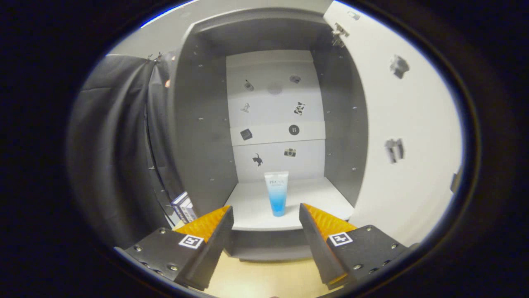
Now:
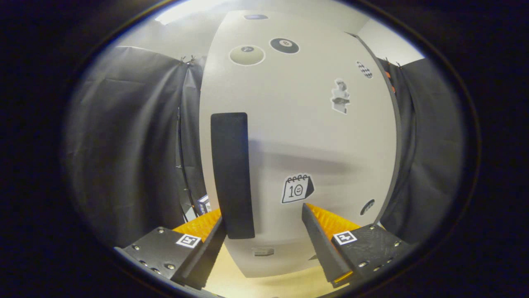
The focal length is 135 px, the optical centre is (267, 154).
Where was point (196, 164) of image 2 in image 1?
[167, 163]
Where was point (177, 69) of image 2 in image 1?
[143, 68]
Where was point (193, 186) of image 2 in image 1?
[169, 187]
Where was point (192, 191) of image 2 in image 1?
[169, 192]
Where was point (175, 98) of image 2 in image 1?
[141, 97]
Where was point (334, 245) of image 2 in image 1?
on the gripper
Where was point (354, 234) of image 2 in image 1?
on the gripper
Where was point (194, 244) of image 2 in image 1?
on the gripper
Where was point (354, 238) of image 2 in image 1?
on the gripper
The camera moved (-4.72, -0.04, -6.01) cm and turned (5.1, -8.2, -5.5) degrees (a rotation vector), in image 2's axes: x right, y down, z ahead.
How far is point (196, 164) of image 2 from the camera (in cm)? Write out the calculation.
Same point in image 1: (167, 163)
Lens distortion: too large to triangulate
Estimated depth ≈ 76.5 cm
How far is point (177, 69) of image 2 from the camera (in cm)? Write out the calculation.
Same point in image 1: (143, 68)
Lens distortion: too large to triangulate
Estimated depth ≈ 61.9 cm
